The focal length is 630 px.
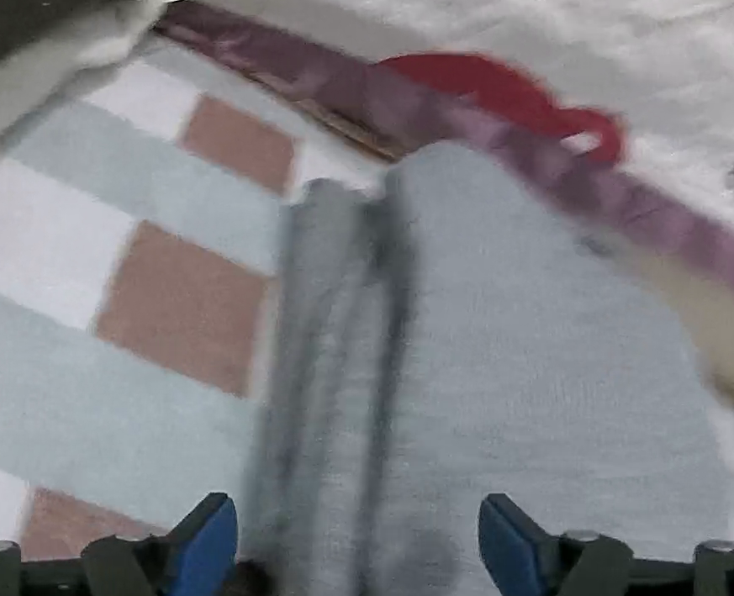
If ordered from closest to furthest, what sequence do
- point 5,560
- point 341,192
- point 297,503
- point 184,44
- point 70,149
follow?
point 5,560
point 297,503
point 70,149
point 341,192
point 184,44

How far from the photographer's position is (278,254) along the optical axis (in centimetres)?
30.9

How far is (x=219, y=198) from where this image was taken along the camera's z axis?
1.011ft

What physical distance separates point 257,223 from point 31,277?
0.412ft

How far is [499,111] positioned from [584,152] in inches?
2.96

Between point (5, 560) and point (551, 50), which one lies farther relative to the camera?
point (551, 50)

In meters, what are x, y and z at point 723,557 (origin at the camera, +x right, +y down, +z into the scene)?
(0.056, 0.039, 0.079)

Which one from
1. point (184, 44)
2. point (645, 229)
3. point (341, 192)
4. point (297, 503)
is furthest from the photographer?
point (645, 229)

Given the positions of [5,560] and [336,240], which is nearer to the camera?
[5,560]

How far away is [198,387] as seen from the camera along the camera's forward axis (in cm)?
23.3

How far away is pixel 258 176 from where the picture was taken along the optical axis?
0.338m

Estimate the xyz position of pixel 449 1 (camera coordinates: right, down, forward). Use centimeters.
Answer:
(5.3, -19.2, 37.1)

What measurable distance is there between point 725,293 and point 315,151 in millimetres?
395

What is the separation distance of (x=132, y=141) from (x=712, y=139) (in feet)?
1.342

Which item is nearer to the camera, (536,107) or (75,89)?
(75,89)

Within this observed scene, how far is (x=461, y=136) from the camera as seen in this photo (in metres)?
0.439

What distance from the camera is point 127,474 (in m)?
0.193

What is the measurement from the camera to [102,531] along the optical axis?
0.176m

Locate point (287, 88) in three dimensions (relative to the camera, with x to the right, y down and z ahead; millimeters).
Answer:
(-54, -146, 416)

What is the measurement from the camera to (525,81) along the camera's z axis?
40.8cm

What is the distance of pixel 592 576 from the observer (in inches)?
3.24

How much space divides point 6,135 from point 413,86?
0.879ft

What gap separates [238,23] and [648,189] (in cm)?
32.9
